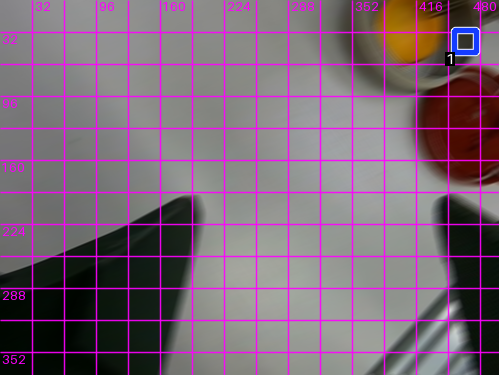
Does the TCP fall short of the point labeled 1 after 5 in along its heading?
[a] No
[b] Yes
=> [b] Yes
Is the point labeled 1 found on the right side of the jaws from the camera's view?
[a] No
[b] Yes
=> [b] Yes
